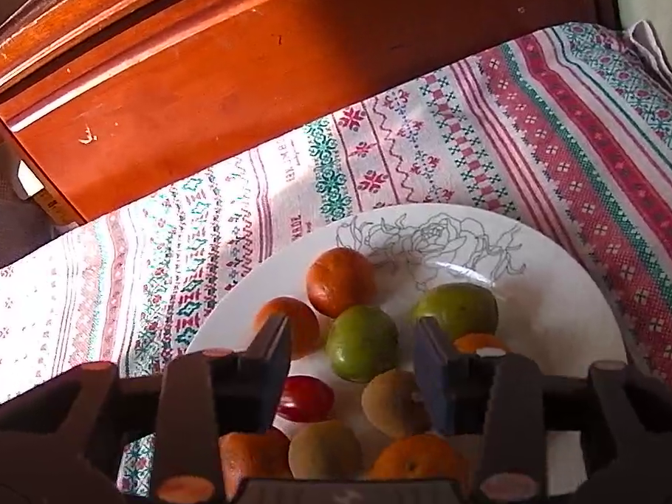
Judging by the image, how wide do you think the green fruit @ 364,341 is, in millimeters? Best guess: 30 millimeters.
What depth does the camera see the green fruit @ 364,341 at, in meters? Depth: 0.219 meters.
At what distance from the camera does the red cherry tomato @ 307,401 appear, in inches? It's roughly 8.5 inches from the lens.
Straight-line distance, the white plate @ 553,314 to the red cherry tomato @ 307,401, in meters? 0.107 meters
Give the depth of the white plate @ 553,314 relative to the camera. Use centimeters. Looks like 21.2 centimeters.
